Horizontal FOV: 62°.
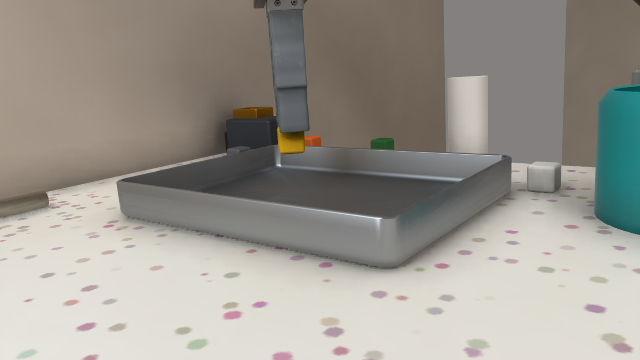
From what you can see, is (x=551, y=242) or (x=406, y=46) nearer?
(x=551, y=242)

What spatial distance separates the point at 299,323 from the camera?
23.1cm

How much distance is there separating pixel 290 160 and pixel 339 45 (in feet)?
1.460

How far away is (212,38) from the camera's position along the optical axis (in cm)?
71.9

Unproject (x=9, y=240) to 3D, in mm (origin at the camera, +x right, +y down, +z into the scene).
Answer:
(-227, 44, 387)

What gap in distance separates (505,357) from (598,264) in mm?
111

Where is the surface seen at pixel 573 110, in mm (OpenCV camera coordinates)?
(1190, -326, 2483)

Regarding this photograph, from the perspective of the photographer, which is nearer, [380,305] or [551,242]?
[380,305]

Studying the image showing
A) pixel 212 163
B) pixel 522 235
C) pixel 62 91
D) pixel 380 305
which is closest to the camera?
pixel 380 305

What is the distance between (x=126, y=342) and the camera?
22.4 centimetres

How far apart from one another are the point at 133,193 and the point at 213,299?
0.607 ft

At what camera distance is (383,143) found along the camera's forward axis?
2.019 ft

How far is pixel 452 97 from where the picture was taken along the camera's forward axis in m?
0.536

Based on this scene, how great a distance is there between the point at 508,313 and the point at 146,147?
524 millimetres

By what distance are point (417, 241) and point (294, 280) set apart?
7.4cm

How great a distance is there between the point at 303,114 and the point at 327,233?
0.158 metres

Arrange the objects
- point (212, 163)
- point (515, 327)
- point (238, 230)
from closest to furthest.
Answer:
point (515, 327), point (238, 230), point (212, 163)

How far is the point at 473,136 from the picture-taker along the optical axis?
533mm

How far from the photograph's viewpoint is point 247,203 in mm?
337

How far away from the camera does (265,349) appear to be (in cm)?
21.1

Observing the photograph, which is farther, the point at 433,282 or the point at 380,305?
the point at 433,282

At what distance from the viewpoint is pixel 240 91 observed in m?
0.767

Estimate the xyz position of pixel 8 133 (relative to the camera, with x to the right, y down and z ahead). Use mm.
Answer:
(-308, -46, 524)
